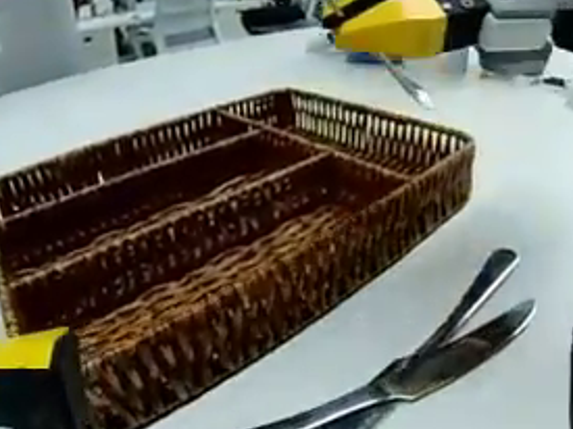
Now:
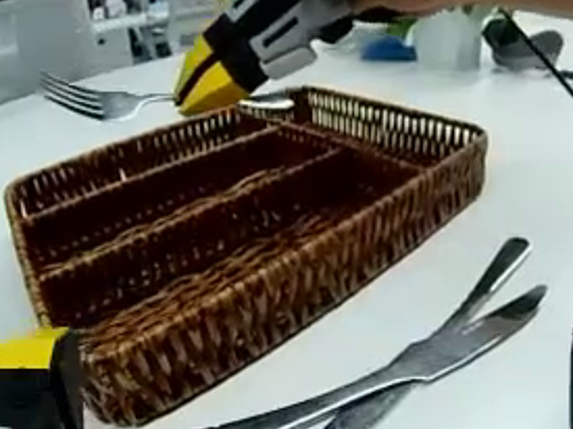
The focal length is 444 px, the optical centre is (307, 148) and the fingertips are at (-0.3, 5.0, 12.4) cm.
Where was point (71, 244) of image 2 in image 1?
[45, 249]
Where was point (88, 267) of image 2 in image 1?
[61, 274]
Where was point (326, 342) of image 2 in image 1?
[304, 358]
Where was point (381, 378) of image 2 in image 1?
[363, 396]
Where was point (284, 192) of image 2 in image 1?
[264, 199]
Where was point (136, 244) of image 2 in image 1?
[110, 251]
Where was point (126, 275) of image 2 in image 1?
[98, 284]
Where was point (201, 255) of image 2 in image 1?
[177, 263]
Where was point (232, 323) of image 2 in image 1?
[206, 337]
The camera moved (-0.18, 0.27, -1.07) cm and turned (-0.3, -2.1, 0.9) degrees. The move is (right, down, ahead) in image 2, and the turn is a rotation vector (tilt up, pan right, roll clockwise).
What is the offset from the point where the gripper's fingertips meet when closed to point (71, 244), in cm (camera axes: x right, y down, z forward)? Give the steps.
Match in image 1: (45, 249)
Lens distortion: too large to triangulate
Depth ≈ 29.5 cm
Right of the camera ≈ -17.8 cm
Down from the camera ≈ 7.3 cm
From the fingertips = (right, down, depth) - fingertips = (-17.8, 7.3, 29.5) - (-0.3, 5.0, 12.4) = (-17.5, 2.3, 17.1) cm
Would the fingertips close on that exact spot? no
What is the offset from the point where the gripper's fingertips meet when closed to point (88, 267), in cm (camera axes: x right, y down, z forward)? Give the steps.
Match in image 1: (61, 274)
Lens distortion: too large to triangulate
Depth ≈ 22.7 cm
Right of the camera ≈ -12.7 cm
Down from the camera ≈ 6.9 cm
From the fingertips = (right, down, depth) - fingertips = (-12.7, 6.9, 22.7) - (-0.3, 5.0, 12.4) = (-12.4, 1.9, 10.3) cm
Would the fingertips close on that exact spot? no
